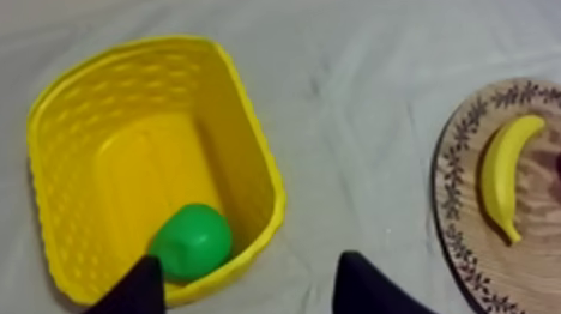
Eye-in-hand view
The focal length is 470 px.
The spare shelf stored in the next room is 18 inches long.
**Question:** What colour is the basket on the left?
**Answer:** The basket is bright yellow.

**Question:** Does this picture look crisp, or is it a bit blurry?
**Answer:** The picture is soft and a bit blurry.

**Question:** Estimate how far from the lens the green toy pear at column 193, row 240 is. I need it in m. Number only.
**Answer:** 0.381

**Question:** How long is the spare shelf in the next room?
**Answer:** 18 inches

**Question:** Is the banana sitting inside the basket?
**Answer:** No, it's on the round board.

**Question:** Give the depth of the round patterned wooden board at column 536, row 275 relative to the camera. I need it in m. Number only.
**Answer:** 0.430

